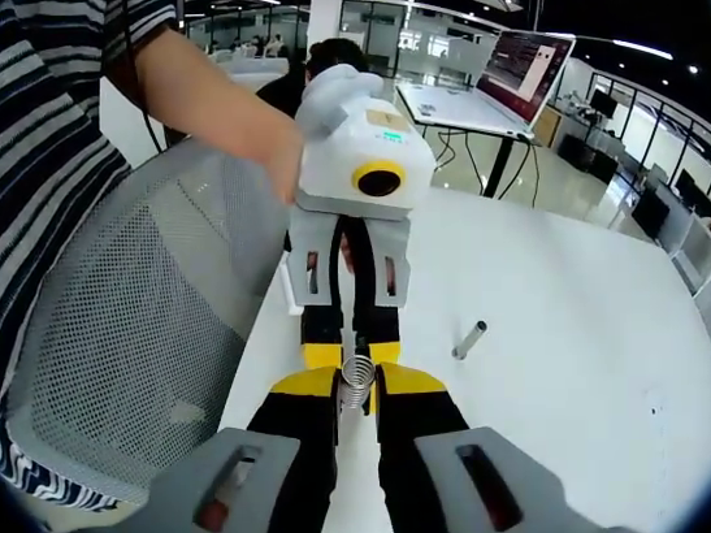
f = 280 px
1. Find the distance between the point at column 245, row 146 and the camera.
20.3cm.
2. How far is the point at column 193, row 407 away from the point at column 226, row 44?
611.0cm.
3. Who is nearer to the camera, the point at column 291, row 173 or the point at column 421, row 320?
The point at column 291, row 173.
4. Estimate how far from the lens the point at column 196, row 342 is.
23.7cm.
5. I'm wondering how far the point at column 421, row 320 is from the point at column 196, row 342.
24.2cm.
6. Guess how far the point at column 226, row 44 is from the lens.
365.2cm.
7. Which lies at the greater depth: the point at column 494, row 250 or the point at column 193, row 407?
The point at column 494, row 250.
